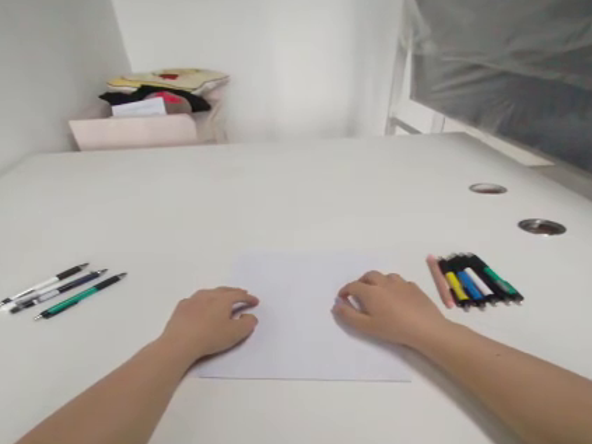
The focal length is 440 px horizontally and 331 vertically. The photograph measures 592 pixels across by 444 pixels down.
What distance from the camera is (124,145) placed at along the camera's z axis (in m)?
1.586

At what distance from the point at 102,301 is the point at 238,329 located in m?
0.212

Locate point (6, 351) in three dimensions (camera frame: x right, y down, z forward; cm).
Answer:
(-31.1, 18.2, 42.4)

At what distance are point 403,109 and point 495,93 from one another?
0.738 metres

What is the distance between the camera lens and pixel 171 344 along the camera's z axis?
38.0cm

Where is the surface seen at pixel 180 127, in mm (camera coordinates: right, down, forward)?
(-399, -416, 1589)

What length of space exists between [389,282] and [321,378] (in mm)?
170

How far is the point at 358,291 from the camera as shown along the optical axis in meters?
0.498

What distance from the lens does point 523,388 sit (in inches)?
12.93

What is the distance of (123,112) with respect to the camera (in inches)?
72.11

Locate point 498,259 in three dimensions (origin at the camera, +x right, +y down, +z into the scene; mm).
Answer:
(281, 72, 620)

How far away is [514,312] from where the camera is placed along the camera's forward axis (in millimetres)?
501

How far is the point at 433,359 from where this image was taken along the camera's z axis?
383mm

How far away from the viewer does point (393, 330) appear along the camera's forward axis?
0.419m

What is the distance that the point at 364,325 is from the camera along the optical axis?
445 mm
